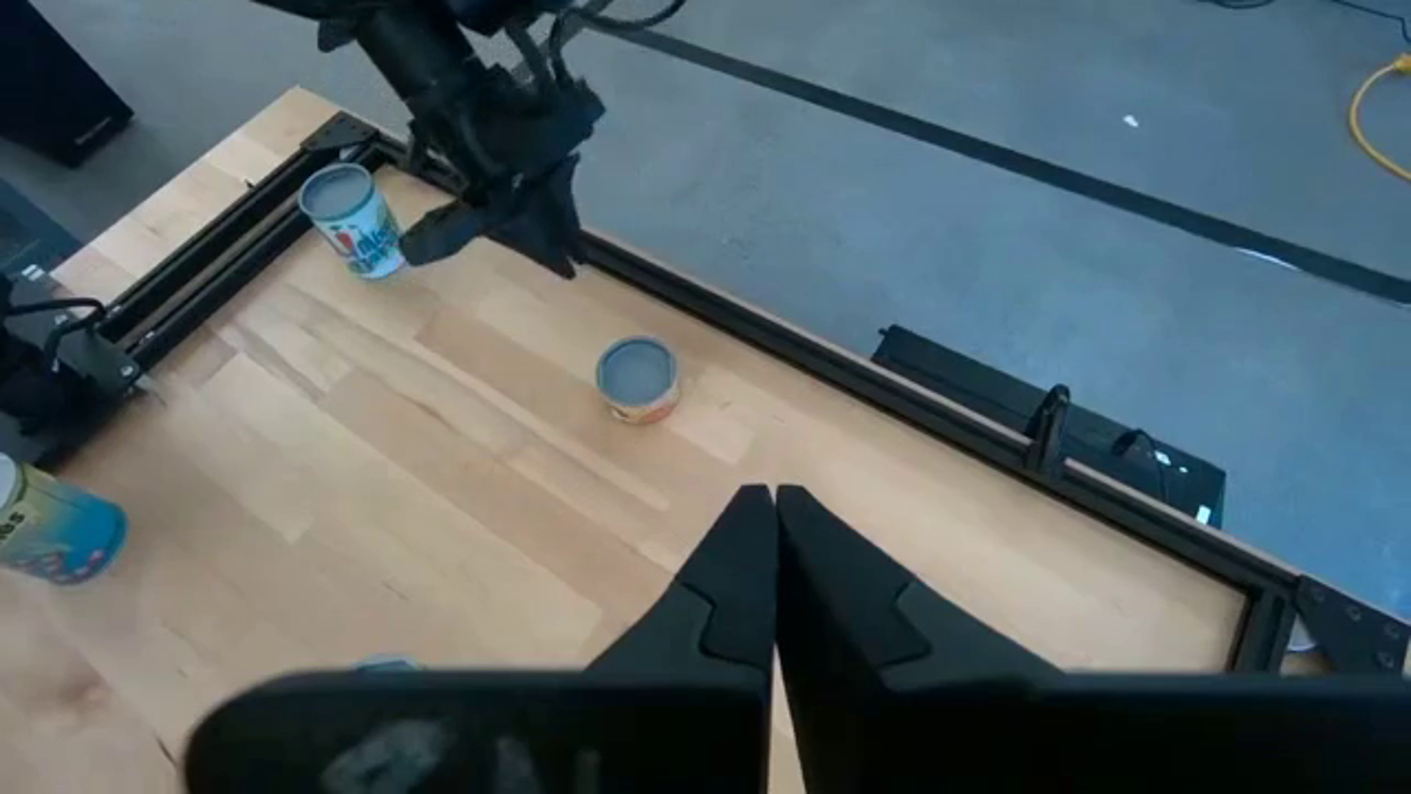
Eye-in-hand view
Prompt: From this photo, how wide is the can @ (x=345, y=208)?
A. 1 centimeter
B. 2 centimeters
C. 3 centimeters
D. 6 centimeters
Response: D

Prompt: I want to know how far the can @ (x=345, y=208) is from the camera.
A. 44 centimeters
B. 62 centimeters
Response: B

